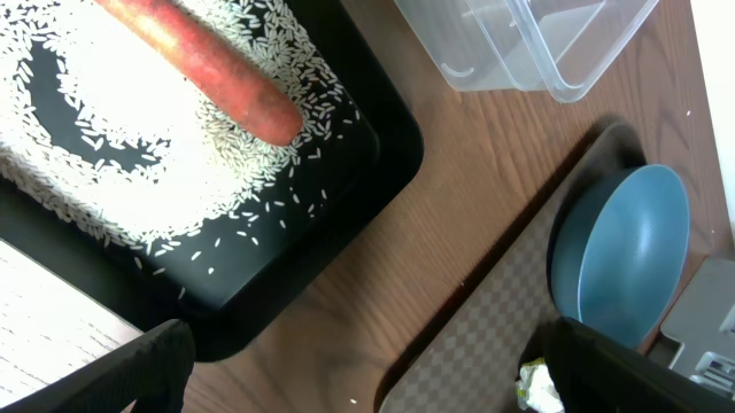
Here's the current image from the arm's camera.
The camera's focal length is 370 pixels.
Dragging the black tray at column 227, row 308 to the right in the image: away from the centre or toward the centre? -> Toward the centre
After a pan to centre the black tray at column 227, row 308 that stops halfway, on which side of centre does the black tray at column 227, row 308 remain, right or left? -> Left
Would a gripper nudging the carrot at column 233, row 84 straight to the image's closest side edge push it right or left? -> Left
